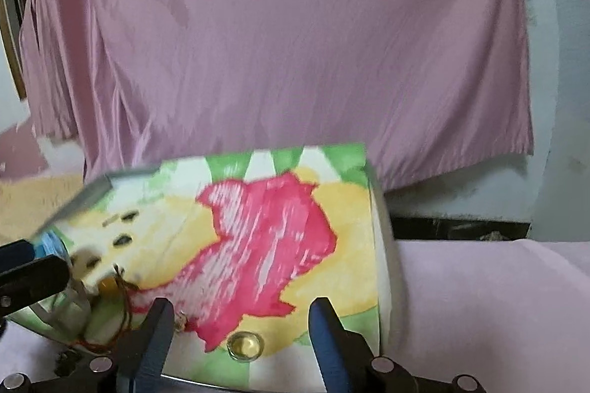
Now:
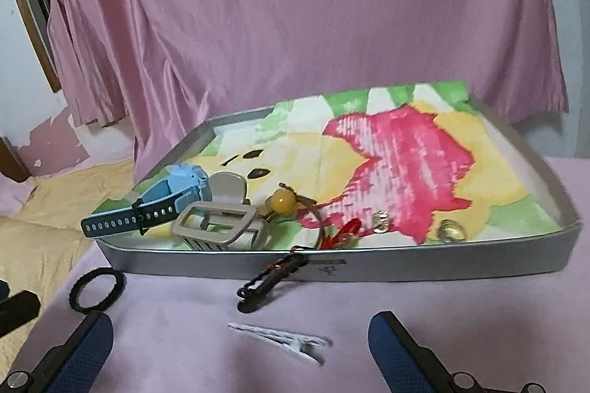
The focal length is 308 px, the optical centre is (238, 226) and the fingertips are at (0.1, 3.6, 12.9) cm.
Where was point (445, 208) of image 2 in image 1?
[257, 314]
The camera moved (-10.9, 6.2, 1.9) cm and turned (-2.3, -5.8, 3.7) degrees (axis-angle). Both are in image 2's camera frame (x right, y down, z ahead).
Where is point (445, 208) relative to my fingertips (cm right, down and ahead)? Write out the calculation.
In image 1: (257, 314)
Lens distortion: too large to triangulate
Estimated depth ≈ 18.1 cm
Right of the camera ≈ 14.6 cm
Down from the camera ≈ -1.3 cm
Offset = (right, down, depth) - fingertips = (14.6, -1.3, 18.1) - (0.1, 3.6, 12.9) = (14.5, -4.9, 5.2) cm
Would closing now pinch that exact spot? no
